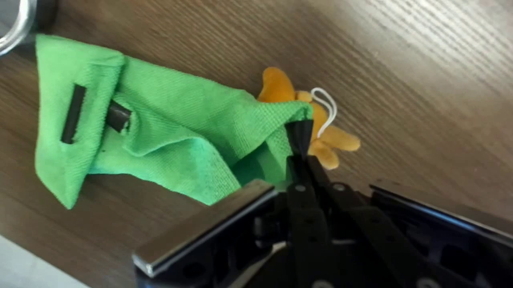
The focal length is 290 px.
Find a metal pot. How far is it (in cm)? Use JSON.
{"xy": [33, 19], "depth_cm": 22.1}
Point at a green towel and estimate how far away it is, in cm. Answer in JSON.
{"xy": [225, 148], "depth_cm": 22.5}
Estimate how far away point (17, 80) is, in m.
0.26
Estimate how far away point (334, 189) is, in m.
0.13
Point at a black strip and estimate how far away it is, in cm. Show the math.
Location: (79, 93)
Edges: (66, 143), (81, 86)
Span in pixels = √((81 - 66)² + (143 - 86)²) = 59 px
Real span ≈ 4.7 cm
Depth = focal length · real span / span in pixels = 290 · 4.7 / 59 = 23.1 cm
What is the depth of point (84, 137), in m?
0.23
